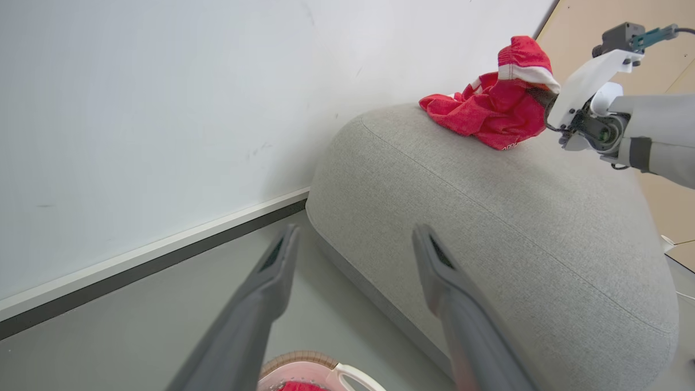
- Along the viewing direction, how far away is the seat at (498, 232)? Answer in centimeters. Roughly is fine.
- 35 cm
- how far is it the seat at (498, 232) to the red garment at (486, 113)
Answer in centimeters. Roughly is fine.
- 18 cm
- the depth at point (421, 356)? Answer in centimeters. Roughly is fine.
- 51 cm
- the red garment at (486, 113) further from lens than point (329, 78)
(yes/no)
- no
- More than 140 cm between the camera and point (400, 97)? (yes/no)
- no
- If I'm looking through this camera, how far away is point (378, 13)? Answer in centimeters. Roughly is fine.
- 54 cm
